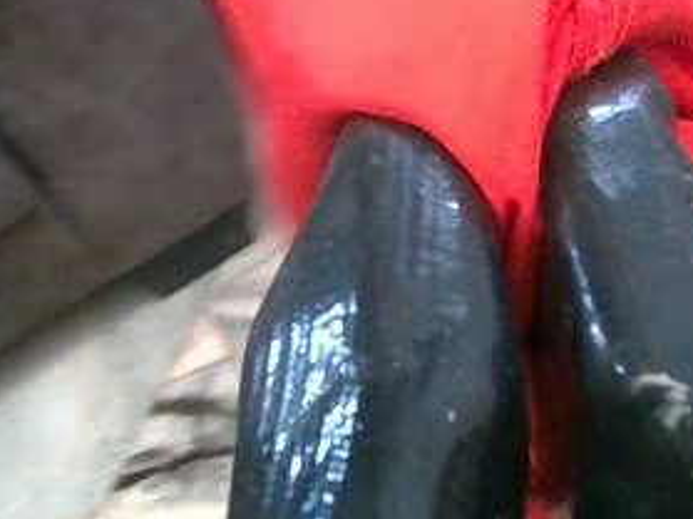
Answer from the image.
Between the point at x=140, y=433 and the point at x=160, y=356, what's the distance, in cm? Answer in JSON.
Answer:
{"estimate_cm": 7.9}
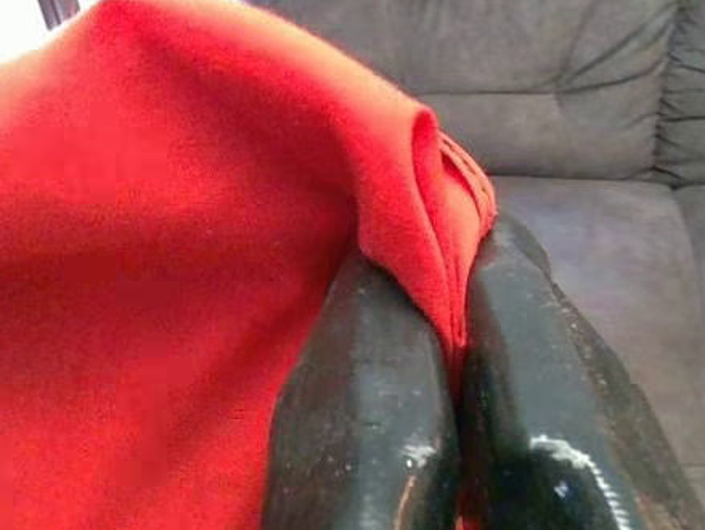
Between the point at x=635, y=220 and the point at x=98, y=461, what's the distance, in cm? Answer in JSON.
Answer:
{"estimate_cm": 80.6}
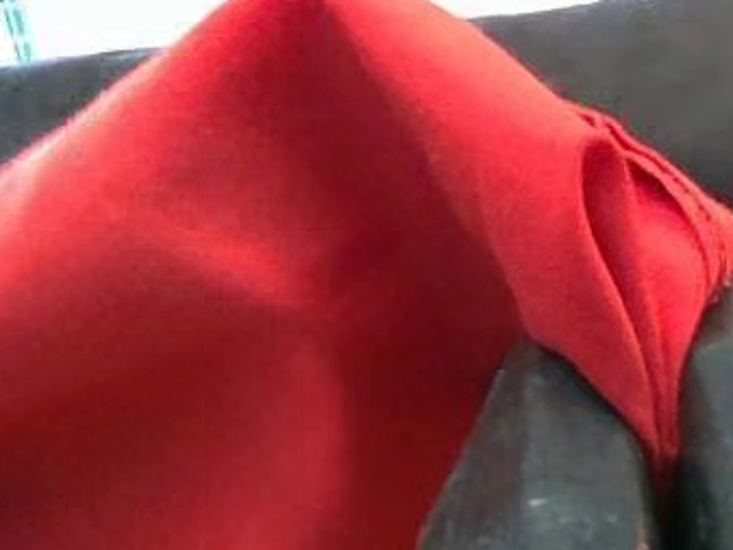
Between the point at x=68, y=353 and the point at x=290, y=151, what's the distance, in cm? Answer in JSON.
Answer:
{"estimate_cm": 2.8}
